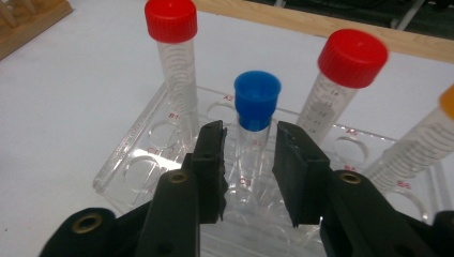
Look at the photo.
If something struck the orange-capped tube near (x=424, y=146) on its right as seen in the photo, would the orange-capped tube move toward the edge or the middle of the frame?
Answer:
The middle.
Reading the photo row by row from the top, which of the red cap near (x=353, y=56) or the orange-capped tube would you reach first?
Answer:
The red cap.
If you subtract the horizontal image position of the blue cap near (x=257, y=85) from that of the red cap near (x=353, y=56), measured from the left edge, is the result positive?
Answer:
Yes.
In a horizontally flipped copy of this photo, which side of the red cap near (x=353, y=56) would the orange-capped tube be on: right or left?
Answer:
Left.
